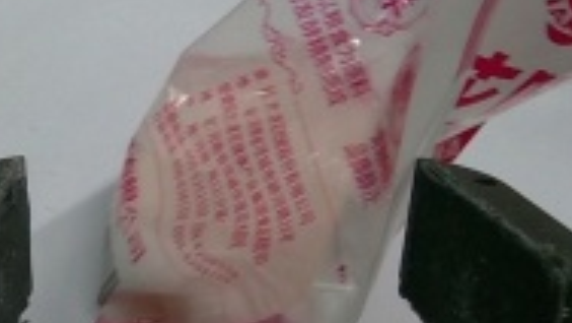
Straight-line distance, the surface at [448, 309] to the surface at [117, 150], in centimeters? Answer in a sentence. The actual distance between the surface at [448, 309] and the surface at [117, 150] is close to 19.1 centimeters.
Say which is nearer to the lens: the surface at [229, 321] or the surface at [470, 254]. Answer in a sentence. Of the surface at [229, 321] and the surface at [470, 254], nearest the camera position is the surface at [470, 254].
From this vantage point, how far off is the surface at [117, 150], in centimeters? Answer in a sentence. The z-distance from the camera to the surface at [117, 150] is 26.4 centimeters.
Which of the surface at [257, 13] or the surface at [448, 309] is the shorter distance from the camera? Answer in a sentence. Between the surface at [257, 13] and the surface at [448, 309], the lens is nearest to the surface at [448, 309].
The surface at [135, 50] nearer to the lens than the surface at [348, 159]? No
